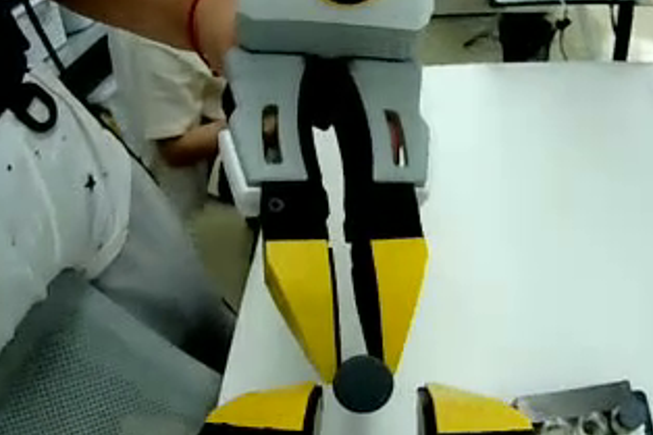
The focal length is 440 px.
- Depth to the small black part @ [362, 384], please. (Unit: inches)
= 4.8
